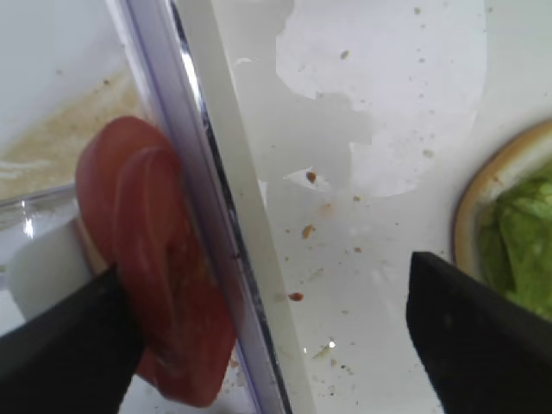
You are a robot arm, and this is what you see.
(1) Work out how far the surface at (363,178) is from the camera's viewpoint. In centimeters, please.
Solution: 16.3
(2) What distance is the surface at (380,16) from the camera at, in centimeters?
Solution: 14.2
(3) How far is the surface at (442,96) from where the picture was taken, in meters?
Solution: 0.153
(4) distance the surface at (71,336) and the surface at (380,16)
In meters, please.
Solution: 0.128
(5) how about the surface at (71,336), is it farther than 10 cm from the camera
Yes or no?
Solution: No
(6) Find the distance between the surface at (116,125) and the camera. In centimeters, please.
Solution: 11.9
